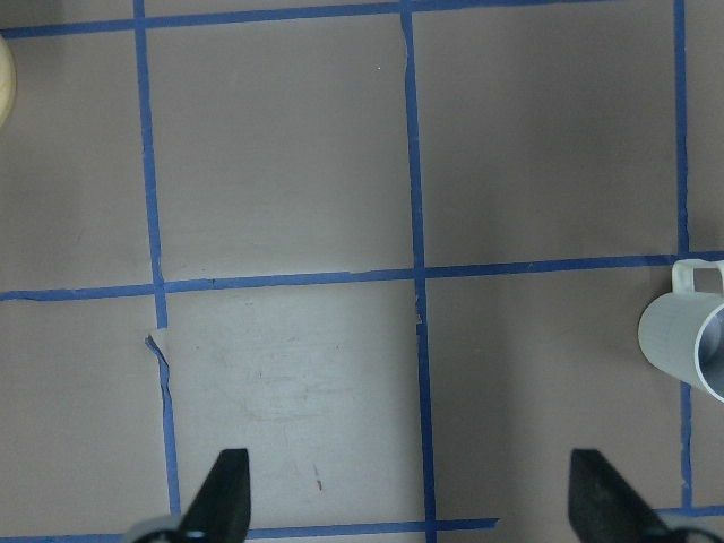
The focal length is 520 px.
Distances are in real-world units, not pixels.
The segment joining the point at (125, 162) and the point at (601, 405) has a length of forty-nine centimetres.
The point at (141, 169) lies at roughly forty-eight centimetres from the camera.
The z-distance from the camera to the point at (125, 162) is forty-eight centimetres.
The point at (145, 123) and the point at (556, 140) are thirty-seven centimetres apart.
The point at (601, 405) has a depth from the camera of forty-eight centimetres.
The point at (145, 123) appears at a camera distance of forty-seven centimetres.
In the real scene, the point at (429, 296) and the point at (141, 169) are separated by twenty-nine centimetres, point to point.
Relative to the camera, the point at (429, 296) sits at a depth of forty-eight centimetres.
